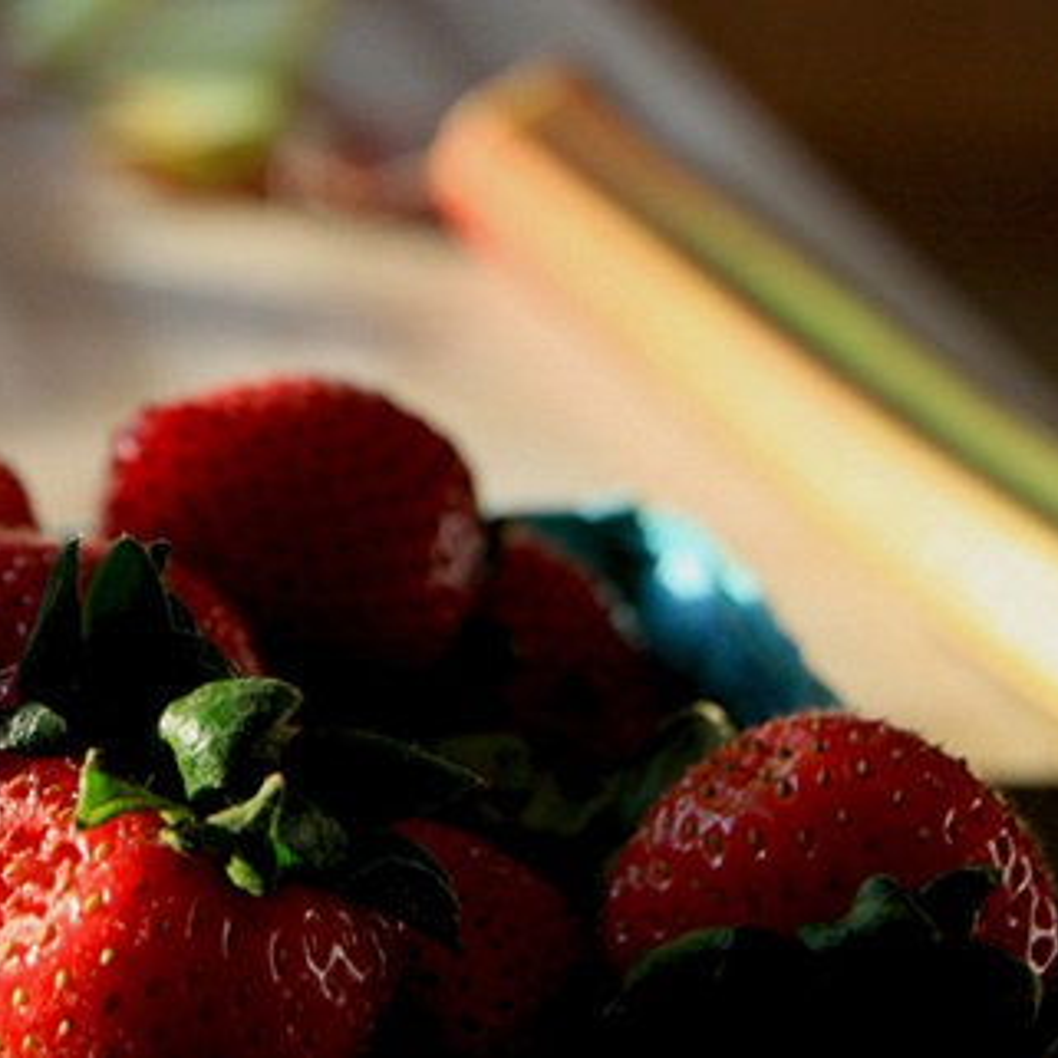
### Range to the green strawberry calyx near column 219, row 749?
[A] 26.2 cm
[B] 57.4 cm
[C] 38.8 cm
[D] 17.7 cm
A

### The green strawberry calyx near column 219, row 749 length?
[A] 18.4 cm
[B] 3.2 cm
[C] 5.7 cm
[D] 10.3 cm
B

